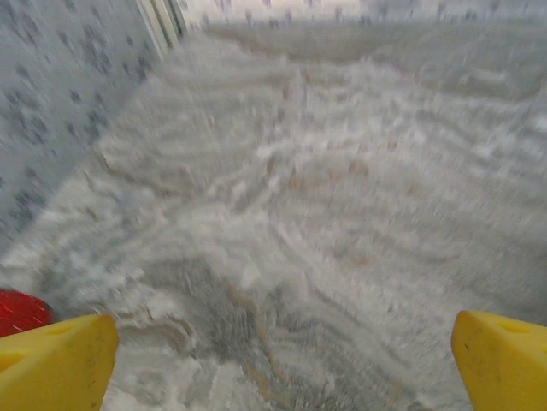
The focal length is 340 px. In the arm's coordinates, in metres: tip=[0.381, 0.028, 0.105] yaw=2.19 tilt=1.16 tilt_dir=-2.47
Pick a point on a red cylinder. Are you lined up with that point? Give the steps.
Red cylinder: pixel (15, 311)
Spot straight below the gripper: (303, 398)
Offset right in the image ≈ -0.146 m
Offset up in the image ≈ 0.036 m
Image right, in the arm's axes = (cos(yaw), sin(yaw)) = (cos(2.19), sin(2.19)) = (-0.580, 0.814)
Image up, in the arm's axes = (-sin(yaw), cos(yaw)) = (-0.814, -0.580)
Move = offset right · image right + offset up · image up = -0.146 · (-0.580, 0.814) + 0.036 · (-0.814, -0.580) = (0.055, -0.140) m
Goal = tip + move = (0.381, 0.028) + (0.055, -0.140) = (0.436, -0.112) m
Length of the move = √(0.055² + (-0.140)²) = 0.150 m
Lined up (within 0.02 m)? 0.150 ≥ 0.02, so no
